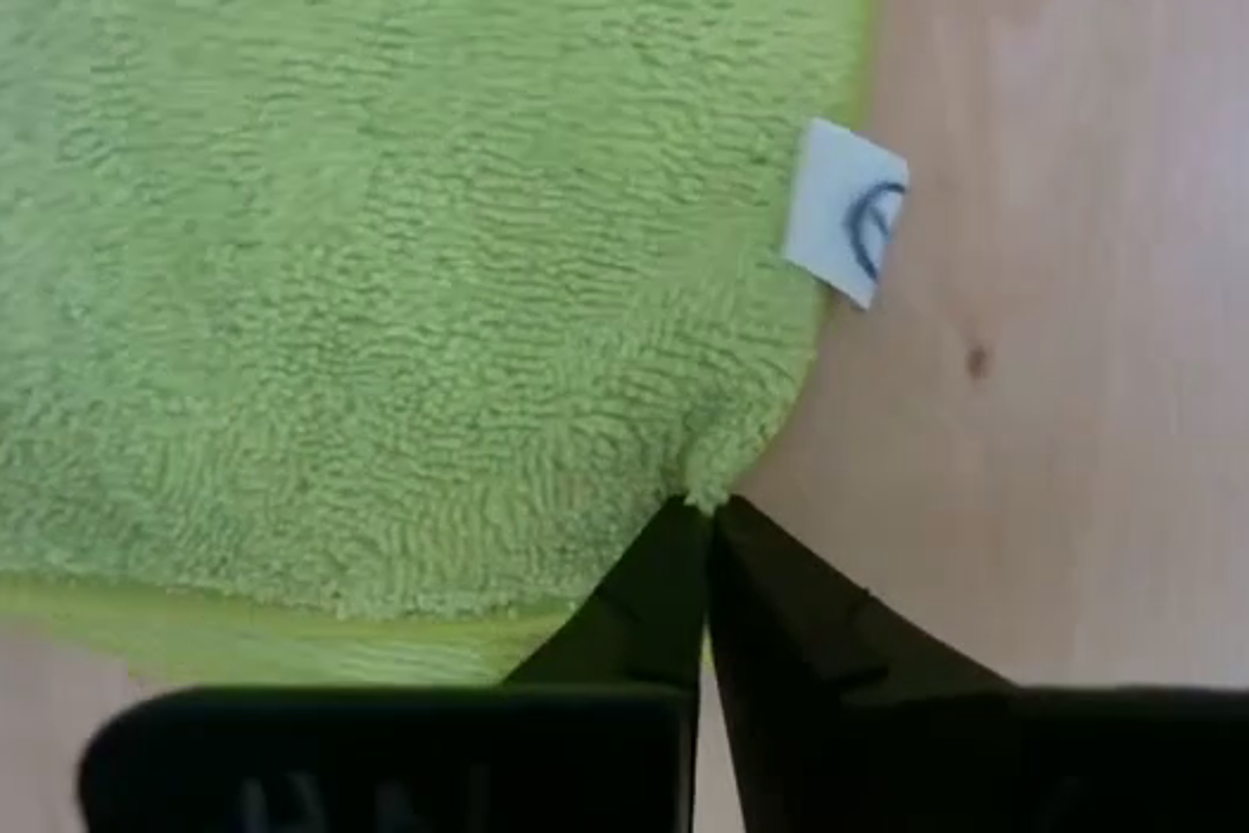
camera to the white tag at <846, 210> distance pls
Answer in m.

approximately 0.096 m

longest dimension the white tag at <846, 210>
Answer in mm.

approximately 18 mm

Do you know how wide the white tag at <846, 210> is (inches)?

approximately 0.5 in

